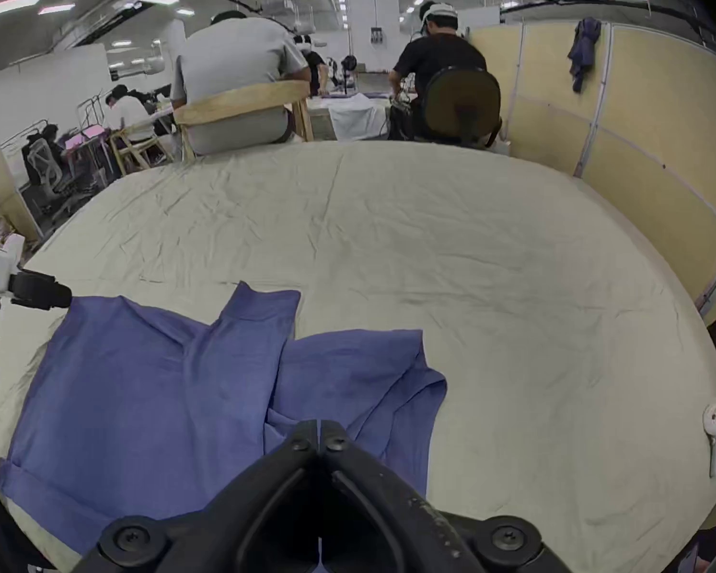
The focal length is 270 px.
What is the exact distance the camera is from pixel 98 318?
28.6 cm

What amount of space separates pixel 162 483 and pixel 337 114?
1.94 meters

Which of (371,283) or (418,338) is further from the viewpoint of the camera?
(371,283)

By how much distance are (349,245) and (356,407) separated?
24.3cm

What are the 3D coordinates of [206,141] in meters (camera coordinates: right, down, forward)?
(-0.546, -0.560, 0.822)

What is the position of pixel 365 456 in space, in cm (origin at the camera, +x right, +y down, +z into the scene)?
(0.4, 5.4, 7.6)

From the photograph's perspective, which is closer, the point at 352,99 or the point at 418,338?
the point at 418,338

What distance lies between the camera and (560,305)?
0.32 m

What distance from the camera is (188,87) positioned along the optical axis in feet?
2.26

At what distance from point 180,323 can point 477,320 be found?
1.181 ft

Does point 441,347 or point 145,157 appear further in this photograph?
point 145,157

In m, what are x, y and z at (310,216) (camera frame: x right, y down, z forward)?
(-0.081, -0.123, 0.463)

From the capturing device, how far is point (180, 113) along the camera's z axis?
70.7 cm

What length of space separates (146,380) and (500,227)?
0.59m

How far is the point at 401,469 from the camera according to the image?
18.5cm

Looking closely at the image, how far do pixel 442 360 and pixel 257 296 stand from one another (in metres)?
0.23

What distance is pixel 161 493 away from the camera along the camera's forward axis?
0.477 ft

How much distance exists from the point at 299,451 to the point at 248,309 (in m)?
0.25

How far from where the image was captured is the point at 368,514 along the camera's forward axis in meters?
0.06

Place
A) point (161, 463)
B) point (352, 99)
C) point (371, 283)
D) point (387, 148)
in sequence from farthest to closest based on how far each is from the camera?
point (352, 99) → point (387, 148) → point (371, 283) → point (161, 463)

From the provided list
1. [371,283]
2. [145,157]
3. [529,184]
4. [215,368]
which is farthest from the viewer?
[145,157]

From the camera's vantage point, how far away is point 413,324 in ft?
0.97

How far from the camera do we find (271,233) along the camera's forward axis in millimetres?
424
